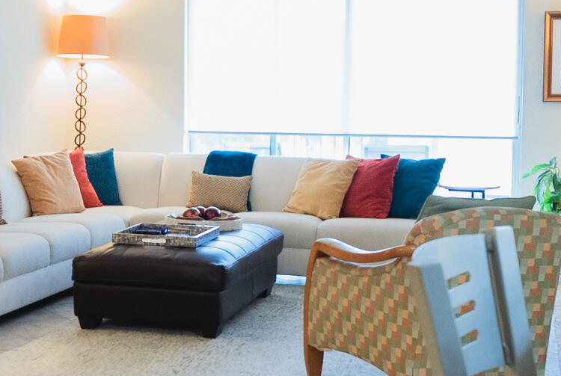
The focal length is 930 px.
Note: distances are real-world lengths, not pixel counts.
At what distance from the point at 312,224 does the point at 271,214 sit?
38cm

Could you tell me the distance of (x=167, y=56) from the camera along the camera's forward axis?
7909 mm

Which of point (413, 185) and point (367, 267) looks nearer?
point (367, 267)

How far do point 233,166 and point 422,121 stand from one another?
5.39 ft

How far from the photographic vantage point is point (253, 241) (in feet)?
18.2

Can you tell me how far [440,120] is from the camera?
742 cm

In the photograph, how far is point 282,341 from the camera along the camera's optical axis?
5.01 metres

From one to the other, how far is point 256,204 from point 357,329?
294 centimetres

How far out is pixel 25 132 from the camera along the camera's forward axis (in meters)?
7.47

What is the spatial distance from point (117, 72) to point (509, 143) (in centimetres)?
336

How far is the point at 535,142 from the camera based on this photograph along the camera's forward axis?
7.18 m

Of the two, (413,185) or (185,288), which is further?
(413,185)

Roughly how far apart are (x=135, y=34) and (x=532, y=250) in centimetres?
511

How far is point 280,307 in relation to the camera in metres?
5.77

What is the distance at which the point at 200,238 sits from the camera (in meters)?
5.28

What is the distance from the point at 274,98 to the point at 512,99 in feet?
6.38

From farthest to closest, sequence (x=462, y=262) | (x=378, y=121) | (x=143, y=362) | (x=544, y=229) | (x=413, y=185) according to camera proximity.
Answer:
(x=378, y=121) > (x=413, y=185) > (x=143, y=362) > (x=544, y=229) > (x=462, y=262)

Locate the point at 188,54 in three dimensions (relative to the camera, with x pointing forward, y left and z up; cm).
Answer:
(790, 79, 114)

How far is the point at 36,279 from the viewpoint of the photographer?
5.50 metres

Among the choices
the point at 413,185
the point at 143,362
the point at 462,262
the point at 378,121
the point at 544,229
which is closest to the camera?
the point at 462,262

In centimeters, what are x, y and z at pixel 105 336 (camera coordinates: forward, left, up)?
(508, 94, -79)

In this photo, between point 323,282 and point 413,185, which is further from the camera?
point 413,185

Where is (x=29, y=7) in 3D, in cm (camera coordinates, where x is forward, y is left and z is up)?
(742, 202, 145)
